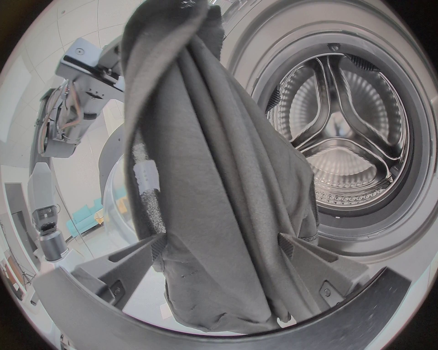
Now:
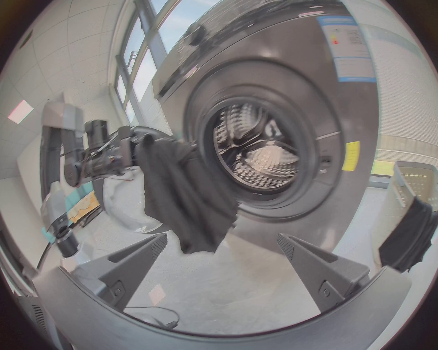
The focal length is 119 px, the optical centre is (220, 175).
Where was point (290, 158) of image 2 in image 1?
[361, 164]
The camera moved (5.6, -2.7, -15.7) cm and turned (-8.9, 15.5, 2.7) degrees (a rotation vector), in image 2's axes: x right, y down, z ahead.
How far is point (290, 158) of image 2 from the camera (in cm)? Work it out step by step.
Same point in image 1: (361, 164)
Lens distortion: too large to triangulate
Depth ≈ 50.3 cm
